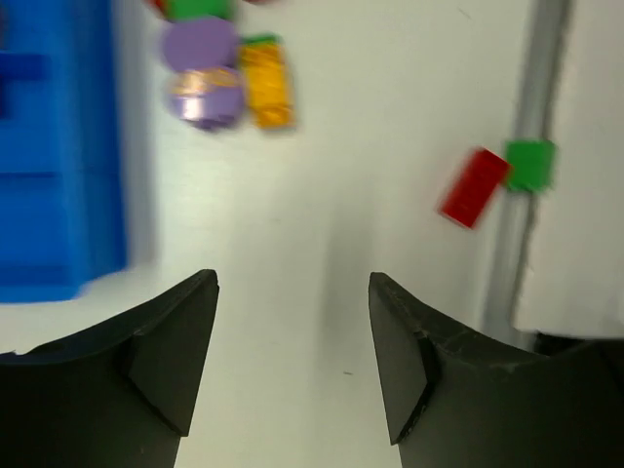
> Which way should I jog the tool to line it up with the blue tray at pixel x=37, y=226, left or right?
left
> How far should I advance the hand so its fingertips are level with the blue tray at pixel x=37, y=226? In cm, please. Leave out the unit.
13.7
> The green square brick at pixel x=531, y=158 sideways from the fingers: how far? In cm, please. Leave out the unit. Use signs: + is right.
20.1
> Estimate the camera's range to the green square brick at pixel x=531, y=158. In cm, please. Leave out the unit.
32.8
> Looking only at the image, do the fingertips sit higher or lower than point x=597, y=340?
higher
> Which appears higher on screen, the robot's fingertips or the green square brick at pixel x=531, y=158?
the green square brick at pixel x=531, y=158
